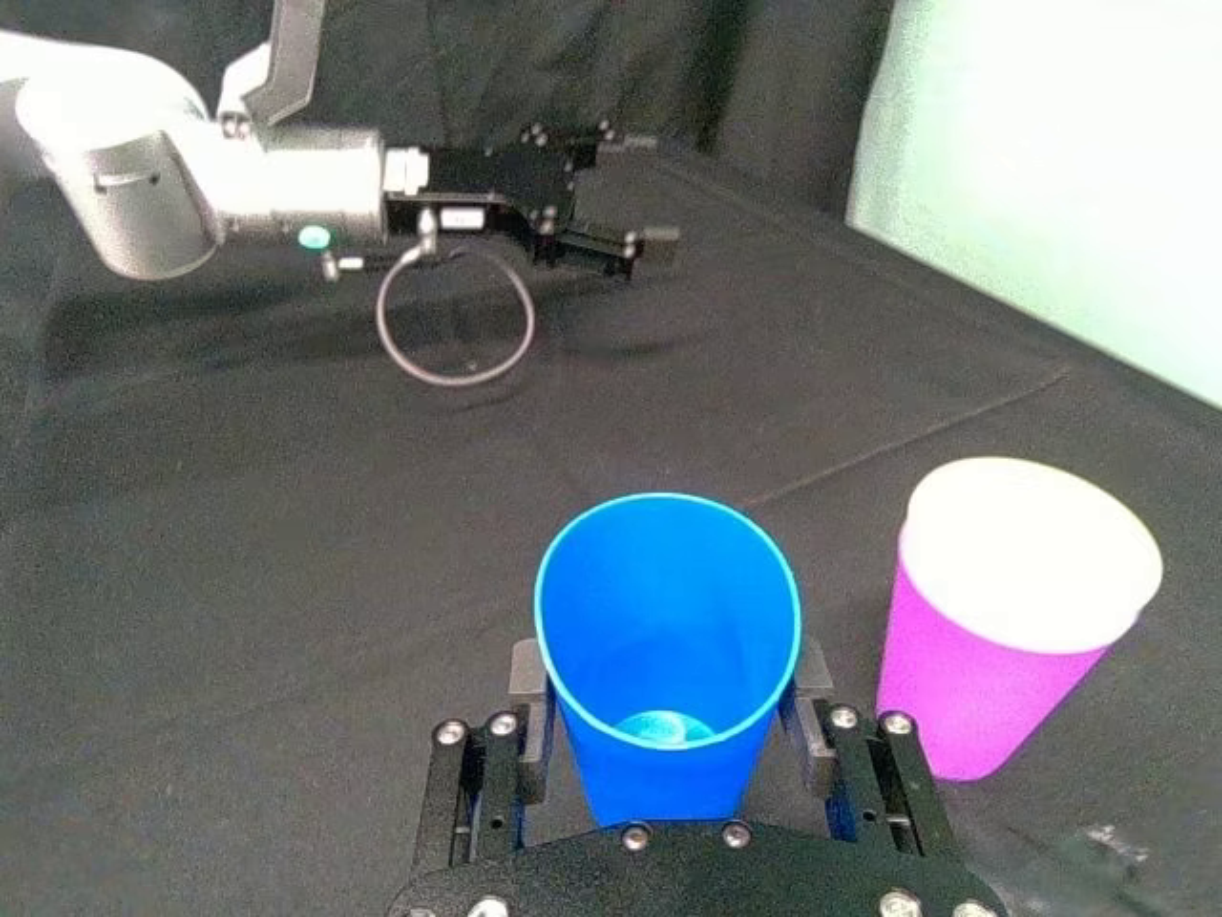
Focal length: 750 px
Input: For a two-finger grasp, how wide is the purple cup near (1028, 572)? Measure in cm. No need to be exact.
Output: Measured across, the purple cup near (1028, 572) comes to 6 cm.
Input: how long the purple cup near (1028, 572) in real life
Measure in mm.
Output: End to end, the purple cup near (1028, 572) spans about 99 mm.
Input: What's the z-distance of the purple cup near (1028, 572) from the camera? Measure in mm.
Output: The camera is separated from the purple cup near (1028, 572) by 200 mm.
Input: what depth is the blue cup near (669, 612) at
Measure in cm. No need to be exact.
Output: The camera sees the blue cup near (669, 612) at a depth of 20 cm.
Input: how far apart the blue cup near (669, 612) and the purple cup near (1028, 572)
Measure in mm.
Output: The real-world distance between the blue cup near (669, 612) and the purple cup near (1028, 572) is approximately 96 mm.
